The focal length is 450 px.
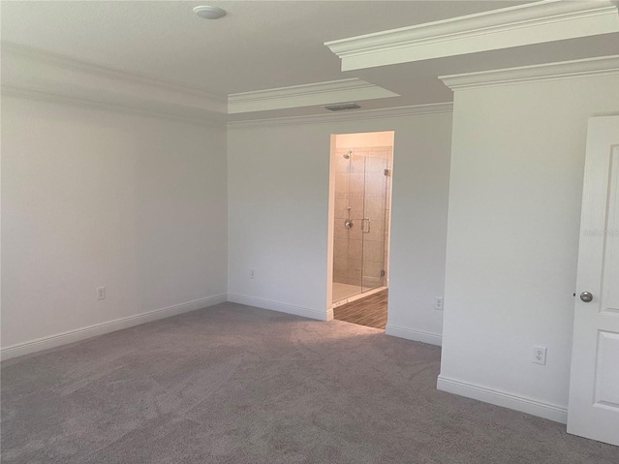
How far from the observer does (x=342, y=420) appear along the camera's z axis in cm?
299

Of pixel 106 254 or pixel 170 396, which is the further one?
pixel 106 254

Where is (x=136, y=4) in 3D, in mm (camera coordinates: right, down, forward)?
(-951, -1249, 2473)

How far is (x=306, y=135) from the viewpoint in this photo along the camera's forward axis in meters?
5.22

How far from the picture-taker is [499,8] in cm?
242

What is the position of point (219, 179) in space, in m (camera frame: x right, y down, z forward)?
(-1.15, -0.67, 5.77)

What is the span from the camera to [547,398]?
3.05 m

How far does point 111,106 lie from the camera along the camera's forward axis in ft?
14.6

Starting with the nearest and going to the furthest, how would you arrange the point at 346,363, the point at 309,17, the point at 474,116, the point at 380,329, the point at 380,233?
1. the point at 309,17
2. the point at 474,116
3. the point at 346,363
4. the point at 380,329
5. the point at 380,233

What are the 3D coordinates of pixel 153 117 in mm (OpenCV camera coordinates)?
(-1690, -1239, 4882)

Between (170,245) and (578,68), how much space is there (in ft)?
13.9

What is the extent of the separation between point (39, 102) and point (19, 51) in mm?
711

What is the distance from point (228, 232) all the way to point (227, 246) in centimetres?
18

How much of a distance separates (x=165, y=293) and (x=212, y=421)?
8.29ft

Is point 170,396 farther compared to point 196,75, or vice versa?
point 196,75

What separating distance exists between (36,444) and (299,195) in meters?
3.49

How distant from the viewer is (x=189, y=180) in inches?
211

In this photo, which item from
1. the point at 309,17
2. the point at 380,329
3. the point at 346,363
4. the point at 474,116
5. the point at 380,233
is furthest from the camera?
the point at 380,233

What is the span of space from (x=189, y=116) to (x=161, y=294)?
2055 millimetres

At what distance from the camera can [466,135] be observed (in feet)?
10.6

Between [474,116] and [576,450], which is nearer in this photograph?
[576,450]

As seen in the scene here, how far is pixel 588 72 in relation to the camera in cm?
277

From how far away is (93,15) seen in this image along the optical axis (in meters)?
2.64
